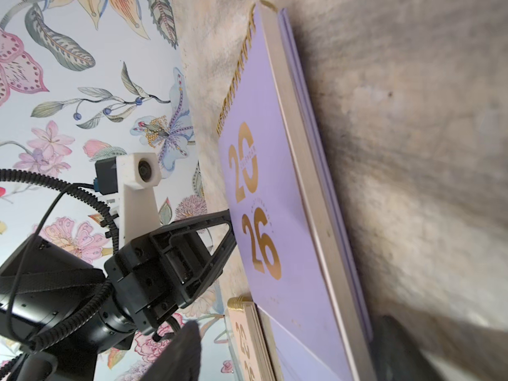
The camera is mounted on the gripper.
(1) From the tips of the fingers, how far is it to the lilac cover near (295,298)?
Solution: About 31 millimeters.
